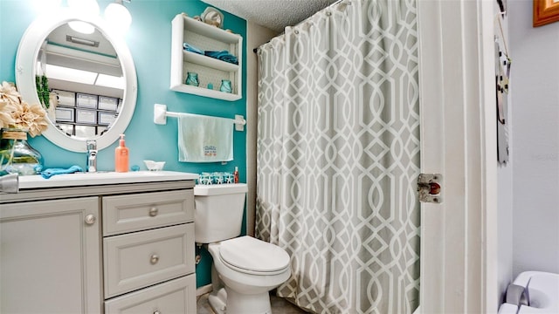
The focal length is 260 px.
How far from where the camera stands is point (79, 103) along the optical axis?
1.47m

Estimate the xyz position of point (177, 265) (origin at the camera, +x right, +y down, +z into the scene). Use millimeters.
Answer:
(-511, 546, 1312)

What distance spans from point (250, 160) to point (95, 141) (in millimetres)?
1114

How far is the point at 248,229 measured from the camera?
2230 millimetres

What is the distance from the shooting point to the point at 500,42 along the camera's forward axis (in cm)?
95

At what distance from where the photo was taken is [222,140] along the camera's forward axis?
6.70 feet

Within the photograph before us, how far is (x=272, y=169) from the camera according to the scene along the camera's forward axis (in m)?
2.09

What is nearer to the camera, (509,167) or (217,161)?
(509,167)

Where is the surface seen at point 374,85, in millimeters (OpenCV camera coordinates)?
(517, -393, 1428)

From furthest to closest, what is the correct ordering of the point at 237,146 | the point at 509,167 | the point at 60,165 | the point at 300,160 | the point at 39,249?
the point at 237,146, the point at 300,160, the point at 60,165, the point at 509,167, the point at 39,249

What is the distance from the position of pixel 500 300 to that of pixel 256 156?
69.0 inches

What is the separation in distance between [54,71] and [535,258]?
2594mm

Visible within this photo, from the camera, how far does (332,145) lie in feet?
5.42

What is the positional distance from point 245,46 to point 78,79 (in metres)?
1.25

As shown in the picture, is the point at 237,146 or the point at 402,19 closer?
the point at 402,19

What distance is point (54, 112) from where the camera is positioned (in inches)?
55.2

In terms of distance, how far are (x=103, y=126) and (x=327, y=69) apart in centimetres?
141

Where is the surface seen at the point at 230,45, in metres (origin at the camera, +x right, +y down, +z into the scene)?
(-0.40, -0.89, 2.10)

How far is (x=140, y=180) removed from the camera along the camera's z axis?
1.18m

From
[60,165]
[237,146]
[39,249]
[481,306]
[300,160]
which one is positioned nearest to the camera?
[481,306]

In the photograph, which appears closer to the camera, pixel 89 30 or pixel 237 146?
pixel 89 30

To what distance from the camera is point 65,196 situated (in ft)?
3.36

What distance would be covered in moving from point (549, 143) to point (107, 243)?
1995mm
